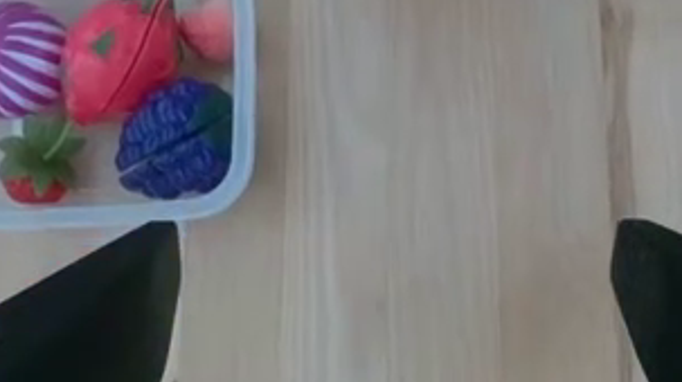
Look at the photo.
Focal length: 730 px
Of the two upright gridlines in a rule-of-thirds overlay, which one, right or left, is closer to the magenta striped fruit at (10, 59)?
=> left
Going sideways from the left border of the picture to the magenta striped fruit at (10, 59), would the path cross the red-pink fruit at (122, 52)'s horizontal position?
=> no
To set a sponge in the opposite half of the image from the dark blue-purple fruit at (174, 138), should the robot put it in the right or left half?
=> right
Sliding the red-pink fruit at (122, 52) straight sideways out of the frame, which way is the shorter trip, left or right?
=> left
